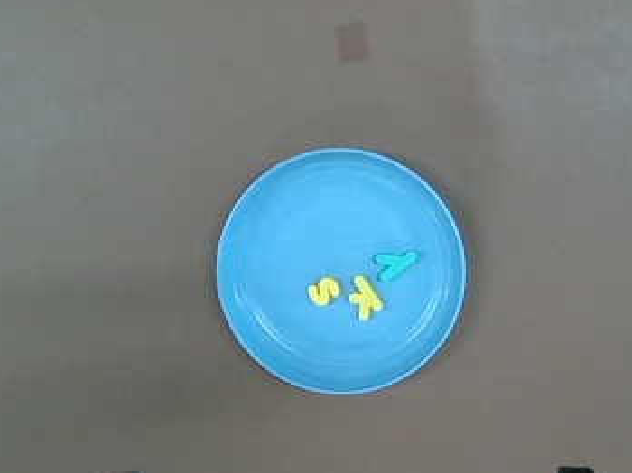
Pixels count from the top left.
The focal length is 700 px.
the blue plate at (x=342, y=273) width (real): 19.7 cm
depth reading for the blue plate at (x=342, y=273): 57.3 cm
